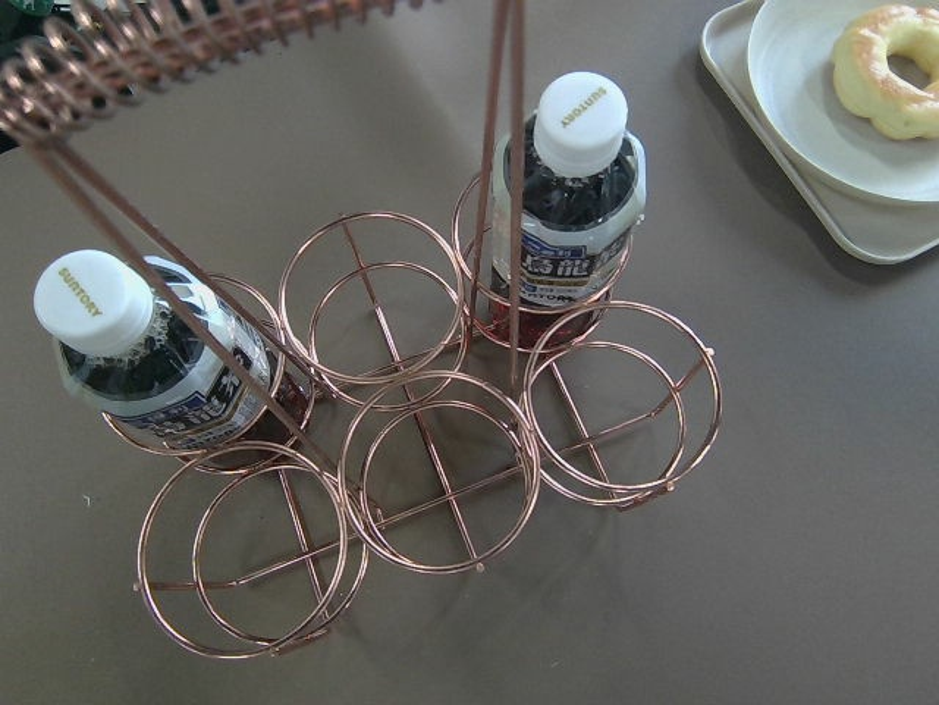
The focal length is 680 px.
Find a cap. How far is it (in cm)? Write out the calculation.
Position in the image: (581, 116)
Edges: (568, 175), (591, 73)
Size in pixels = √((591 - 568)² + (175 - 73)²) = 105 px
Physical size ≈ 3.4 cm
Depth = focal length · physical size / size in pixels = 680 · 3.4 / 105 = 22.0 cm
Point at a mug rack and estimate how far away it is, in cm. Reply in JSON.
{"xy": [525, 411], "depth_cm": 30.3}
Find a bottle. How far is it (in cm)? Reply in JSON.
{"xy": [584, 165], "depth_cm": 23.3}
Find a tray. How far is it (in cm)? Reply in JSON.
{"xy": [885, 234], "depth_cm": 44.3}
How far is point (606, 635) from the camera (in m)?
0.374
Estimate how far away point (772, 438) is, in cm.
40.7
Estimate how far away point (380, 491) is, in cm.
40.0
